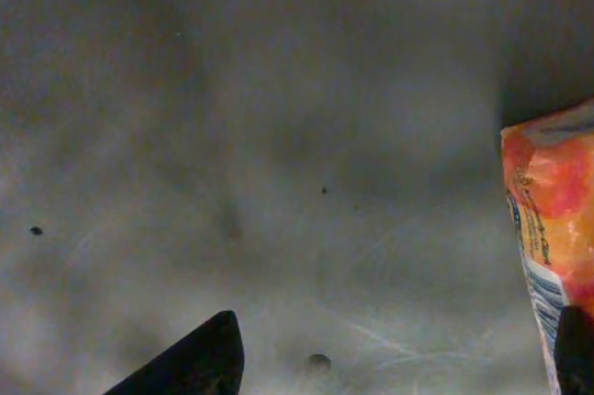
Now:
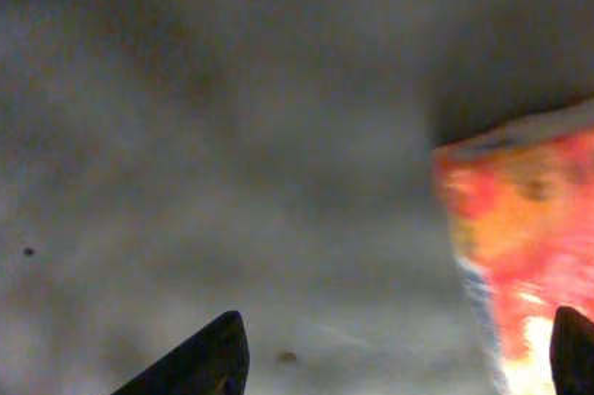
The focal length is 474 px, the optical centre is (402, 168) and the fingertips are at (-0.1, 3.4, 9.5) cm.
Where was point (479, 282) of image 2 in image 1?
[554, 292]
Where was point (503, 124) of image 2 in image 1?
[592, 99]
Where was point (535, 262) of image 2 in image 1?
out of view
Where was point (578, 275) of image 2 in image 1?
out of view
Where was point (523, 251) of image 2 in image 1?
out of view
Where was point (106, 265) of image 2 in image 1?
[121, 249]
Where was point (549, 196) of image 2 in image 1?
out of view
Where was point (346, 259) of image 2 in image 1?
[387, 252]
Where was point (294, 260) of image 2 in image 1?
[328, 252]
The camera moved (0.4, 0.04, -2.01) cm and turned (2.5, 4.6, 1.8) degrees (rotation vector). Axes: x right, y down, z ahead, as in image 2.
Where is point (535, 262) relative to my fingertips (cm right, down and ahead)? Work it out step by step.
Same point in image 1: out of view, so can't triangulate
Depth by eye ~ 10.6 cm
Right of the camera = (x - centre x) * depth / focal length = (535 - 402) * 10.6 / 474 = 3.0 cm
Down from the camera = (y - centre y) * depth / focal length = (262 - 168) * 10.6 / 474 = 2.1 cm
Offset = (right, down, depth) - fingertips = (3.0, 2.1, 10.6) - (-0.1, 3.4, 9.5) = (3.1, -1.3, 1.1) cm
Would the fingertips close on that exact spot? no
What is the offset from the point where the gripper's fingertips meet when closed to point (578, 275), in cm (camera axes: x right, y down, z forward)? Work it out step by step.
Same point in image 1: out of view, so can't triangulate
Depth by eye ~ 10.9 cm
Right of the camera = (x - centre x) * depth / focal length = (578 - 402) * 10.9 / 474 = 4.0 cm
Down from the camera = (y - centre y) * depth / focal length = (275 - 168) * 10.9 / 474 = 2.5 cm
Offset = (right, down, depth) - fingertips = (4.0, 2.5, 10.9) - (-0.1, 3.4, 9.5) = (4.1, -0.9, 1.4) cm
Would the fingertips close on that exact spot? no
